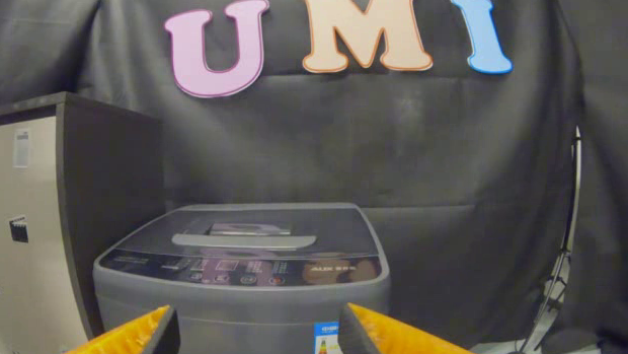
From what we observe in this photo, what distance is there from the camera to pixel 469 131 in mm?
783

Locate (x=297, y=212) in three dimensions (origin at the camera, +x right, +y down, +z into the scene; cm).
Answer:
(-2.9, 7.3, 59.2)

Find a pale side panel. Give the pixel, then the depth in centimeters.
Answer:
[17,246], 28.3 centimeters

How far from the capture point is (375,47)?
75.7cm

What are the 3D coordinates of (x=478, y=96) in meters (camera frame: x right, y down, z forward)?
(0.441, -0.236, 0.778)

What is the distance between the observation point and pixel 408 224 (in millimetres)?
794

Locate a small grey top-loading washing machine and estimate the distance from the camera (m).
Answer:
[242, 327], 0.276 m

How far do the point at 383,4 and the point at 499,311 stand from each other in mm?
1056

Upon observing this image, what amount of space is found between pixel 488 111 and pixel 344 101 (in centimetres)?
39.2

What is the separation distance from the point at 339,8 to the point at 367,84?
0.791 ft

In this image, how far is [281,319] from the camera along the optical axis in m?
0.278

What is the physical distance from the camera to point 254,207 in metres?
0.633

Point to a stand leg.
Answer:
(556,285)

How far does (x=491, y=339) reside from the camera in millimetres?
844

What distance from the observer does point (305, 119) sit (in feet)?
2.561

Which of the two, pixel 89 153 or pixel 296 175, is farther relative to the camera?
pixel 296 175

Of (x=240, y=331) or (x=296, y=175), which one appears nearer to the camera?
(x=240, y=331)

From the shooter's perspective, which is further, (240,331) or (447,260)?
(447,260)

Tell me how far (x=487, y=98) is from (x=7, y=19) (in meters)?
1.261

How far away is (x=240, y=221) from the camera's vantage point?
0.538 meters
